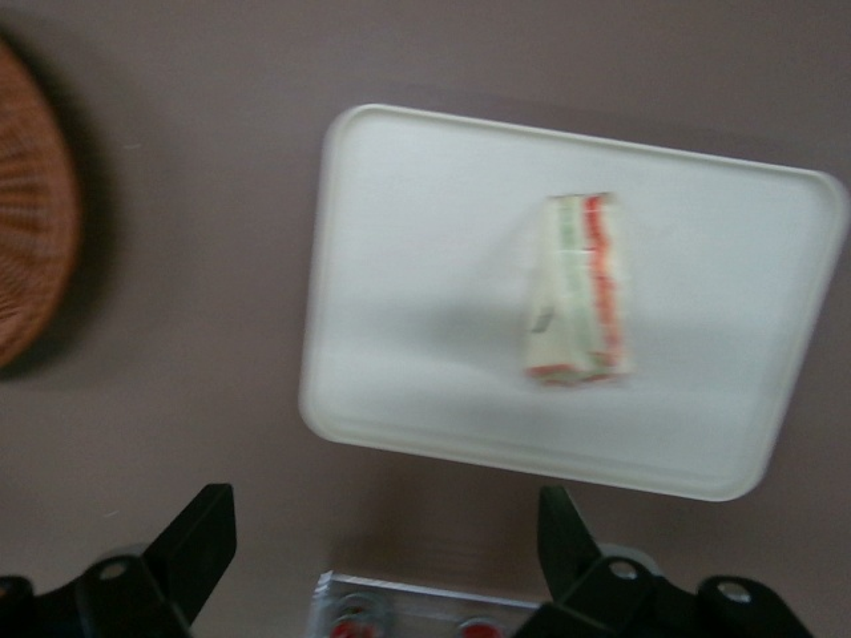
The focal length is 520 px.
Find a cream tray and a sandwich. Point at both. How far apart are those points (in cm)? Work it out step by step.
Cream tray: pixel (426, 265), depth ≈ 39.6 cm
Sandwich: pixel (579, 309), depth ≈ 39.8 cm
Gap in the image plane ≈ 12.3 cm
Depth gap = 39.8 - 39.6 = 0.2 cm
Straight-line distance = √(gap in the image plane² + depth gap²) = √(12.3² + 0.2²) = 12.3 cm
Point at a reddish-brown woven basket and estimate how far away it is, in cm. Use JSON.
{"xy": [27, 239], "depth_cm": 39.9}
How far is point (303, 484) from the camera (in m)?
0.449
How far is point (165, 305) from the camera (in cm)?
41.8
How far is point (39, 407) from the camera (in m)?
0.446
